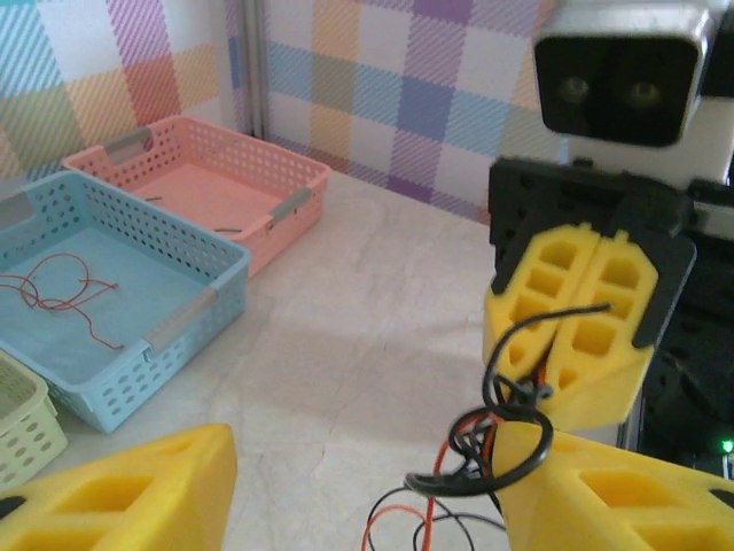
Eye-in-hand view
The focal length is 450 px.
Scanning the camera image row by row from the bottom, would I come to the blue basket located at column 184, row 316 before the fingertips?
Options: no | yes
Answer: no
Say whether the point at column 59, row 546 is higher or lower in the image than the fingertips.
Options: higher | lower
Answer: lower
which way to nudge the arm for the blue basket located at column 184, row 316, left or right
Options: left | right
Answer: left
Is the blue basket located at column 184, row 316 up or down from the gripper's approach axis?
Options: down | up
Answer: down
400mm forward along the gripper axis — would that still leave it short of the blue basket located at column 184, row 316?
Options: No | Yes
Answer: No
